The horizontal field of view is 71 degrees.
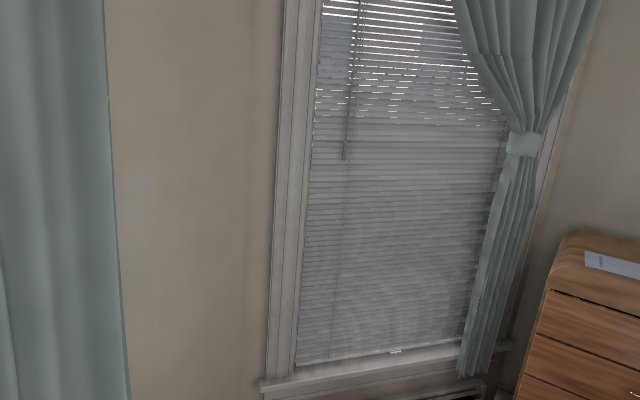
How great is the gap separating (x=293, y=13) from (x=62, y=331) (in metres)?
1.05

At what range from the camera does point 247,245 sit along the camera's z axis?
1.61 m

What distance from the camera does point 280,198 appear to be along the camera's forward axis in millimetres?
1564

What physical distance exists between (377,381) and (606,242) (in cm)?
112.1

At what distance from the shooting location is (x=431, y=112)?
167.1cm

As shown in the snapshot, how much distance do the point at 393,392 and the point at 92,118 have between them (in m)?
1.81

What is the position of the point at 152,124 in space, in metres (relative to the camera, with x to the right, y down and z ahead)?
(-0.428, -0.193, 1.150)

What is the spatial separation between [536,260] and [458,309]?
428mm

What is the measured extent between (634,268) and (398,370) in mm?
1030

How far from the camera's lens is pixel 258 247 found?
1625 mm

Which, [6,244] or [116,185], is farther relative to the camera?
[116,185]

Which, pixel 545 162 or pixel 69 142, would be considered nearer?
pixel 69 142

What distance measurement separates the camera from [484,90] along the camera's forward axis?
5.620ft

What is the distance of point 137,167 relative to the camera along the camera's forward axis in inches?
45.06

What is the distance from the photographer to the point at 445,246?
6.331 feet

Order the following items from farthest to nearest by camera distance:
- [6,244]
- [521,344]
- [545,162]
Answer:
[521,344], [545,162], [6,244]

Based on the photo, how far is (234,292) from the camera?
1.62 m

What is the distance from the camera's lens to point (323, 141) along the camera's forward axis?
62.44 inches

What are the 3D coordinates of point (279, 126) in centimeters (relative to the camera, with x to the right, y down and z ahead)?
(-13.2, -24.0, 147.2)

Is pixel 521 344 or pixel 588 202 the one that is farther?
pixel 521 344

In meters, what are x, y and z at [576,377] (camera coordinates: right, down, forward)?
(0.930, 0.643, 1.632)

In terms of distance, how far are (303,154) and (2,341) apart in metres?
0.97

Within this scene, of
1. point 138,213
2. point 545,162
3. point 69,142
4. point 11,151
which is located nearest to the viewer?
point 11,151
